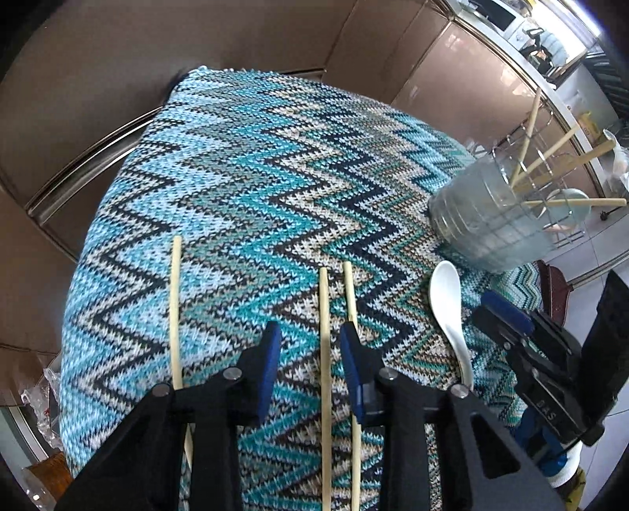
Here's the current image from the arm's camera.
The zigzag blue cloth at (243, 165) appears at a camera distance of 17 centimetres.
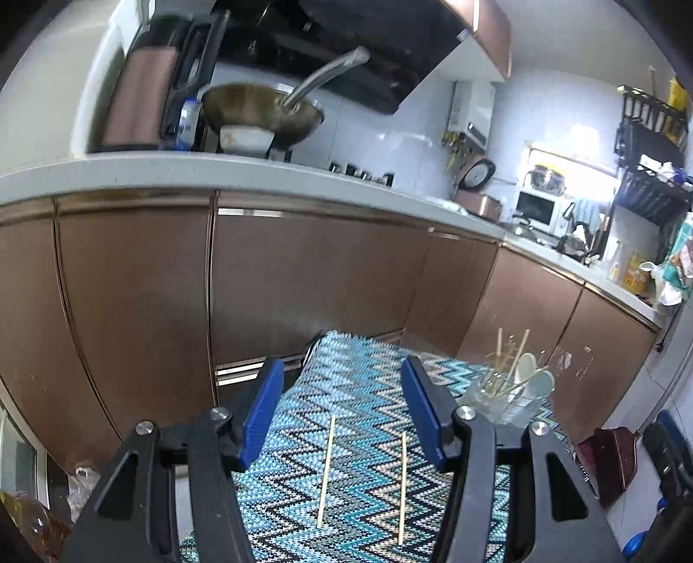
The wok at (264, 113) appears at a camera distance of 46 centimetres.
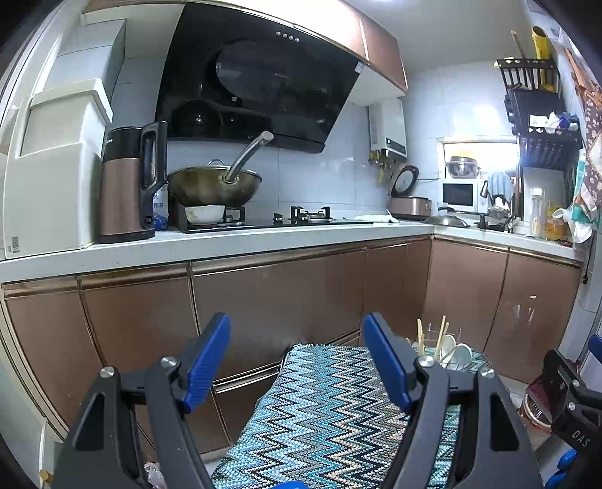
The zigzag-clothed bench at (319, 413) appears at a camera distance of 39 centimetres.
